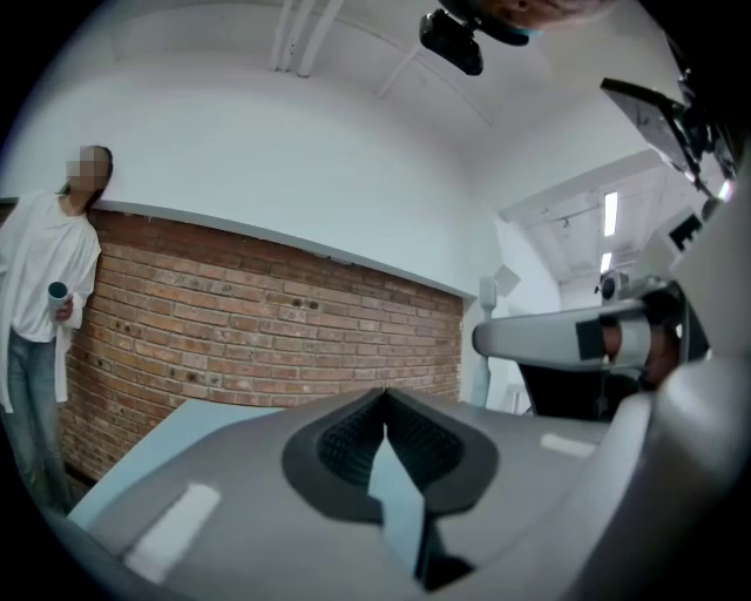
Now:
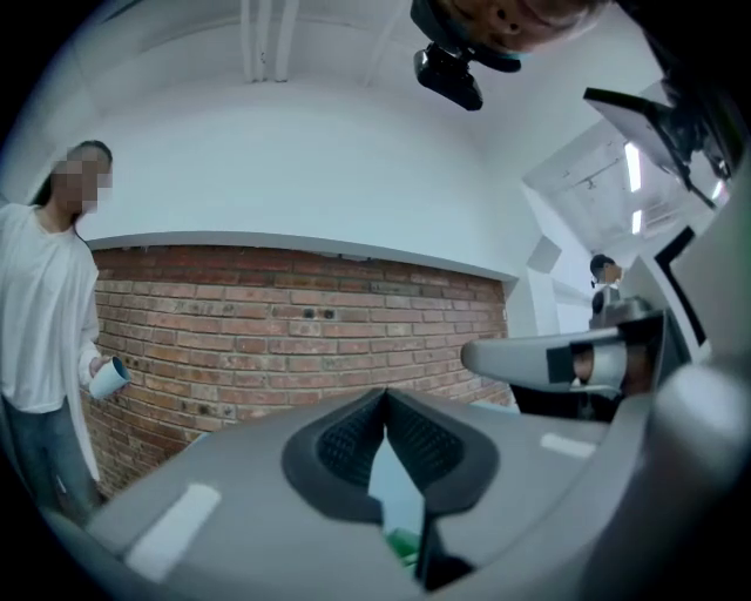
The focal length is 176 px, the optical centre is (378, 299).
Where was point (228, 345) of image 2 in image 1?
[223, 321]
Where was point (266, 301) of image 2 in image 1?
[262, 286]
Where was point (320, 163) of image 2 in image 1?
[326, 174]
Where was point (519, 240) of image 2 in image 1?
[483, 265]
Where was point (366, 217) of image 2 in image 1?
[357, 230]
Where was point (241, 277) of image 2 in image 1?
[241, 263]
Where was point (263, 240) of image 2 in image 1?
[268, 234]
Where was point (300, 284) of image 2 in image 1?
[293, 277]
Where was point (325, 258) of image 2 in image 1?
[316, 258]
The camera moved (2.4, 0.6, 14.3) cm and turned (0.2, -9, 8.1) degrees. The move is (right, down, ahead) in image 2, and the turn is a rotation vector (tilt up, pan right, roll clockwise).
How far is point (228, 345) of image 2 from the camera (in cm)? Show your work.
Same point in image 1: (223, 321)
Lens distortion: too large to triangulate
Estimated depth ≈ 46.8 cm
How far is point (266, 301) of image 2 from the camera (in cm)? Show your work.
Same point in image 1: (262, 286)
Lens distortion: too large to triangulate
Estimated depth ≈ 54.3 cm
